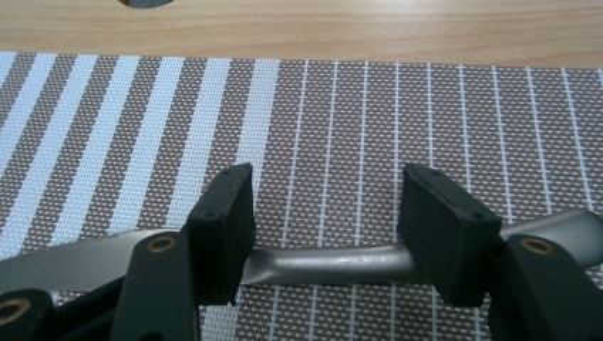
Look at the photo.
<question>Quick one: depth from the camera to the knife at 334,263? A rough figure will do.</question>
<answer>Approx. 4 in.</answer>
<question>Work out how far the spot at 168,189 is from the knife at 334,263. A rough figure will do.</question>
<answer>Approx. 3 in.</answer>
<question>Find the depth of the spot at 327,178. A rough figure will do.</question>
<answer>Approx. 5 in.</answer>
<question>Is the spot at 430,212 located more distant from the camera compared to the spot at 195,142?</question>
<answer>No.</answer>
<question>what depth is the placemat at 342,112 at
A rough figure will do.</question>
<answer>Approx. 5 in.</answer>
